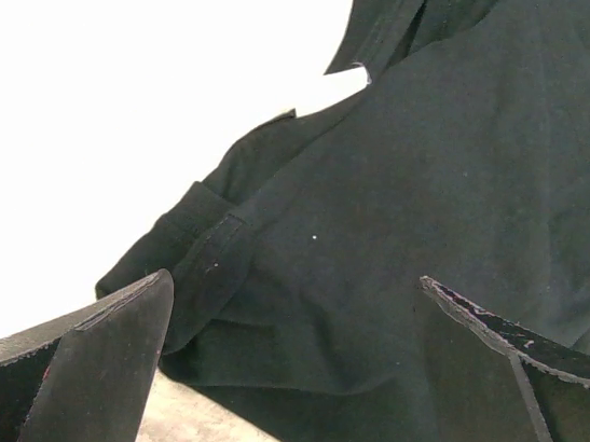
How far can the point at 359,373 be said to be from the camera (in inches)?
8.69

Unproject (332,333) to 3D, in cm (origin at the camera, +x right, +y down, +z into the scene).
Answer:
(2.0, 5.8, 21.5)

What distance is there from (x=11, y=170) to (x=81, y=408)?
0.411 ft

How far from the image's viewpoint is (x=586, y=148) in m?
0.245

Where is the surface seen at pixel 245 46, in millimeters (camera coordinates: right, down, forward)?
(-22, -79, 194)

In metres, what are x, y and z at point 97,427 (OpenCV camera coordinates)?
(-0.047, 0.049, 0.099)

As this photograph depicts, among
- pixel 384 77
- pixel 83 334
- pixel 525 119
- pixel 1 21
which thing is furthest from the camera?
pixel 525 119

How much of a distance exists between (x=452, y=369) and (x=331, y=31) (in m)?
0.162

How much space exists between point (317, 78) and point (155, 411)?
0.176m

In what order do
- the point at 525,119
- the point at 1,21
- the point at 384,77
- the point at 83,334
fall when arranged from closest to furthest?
the point at 83,334
the point at 1,21
the point at 384,77
the point at 525,119

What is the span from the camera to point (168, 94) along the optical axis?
0.188 metres

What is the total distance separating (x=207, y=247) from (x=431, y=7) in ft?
0.537

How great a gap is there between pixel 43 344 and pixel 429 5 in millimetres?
220

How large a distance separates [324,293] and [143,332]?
10.6 centimetres

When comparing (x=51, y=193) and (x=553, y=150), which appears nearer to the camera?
(x=51, y=193)

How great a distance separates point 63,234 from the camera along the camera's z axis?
0.182 meters

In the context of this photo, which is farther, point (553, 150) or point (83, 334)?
point (553, 150)

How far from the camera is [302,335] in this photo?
212 millimetres

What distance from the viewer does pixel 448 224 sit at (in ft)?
0.743

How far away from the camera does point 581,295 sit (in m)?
0.253

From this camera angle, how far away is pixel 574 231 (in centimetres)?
24.8

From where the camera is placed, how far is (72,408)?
8.9cm

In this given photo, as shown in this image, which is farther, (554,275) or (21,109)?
(554,275)
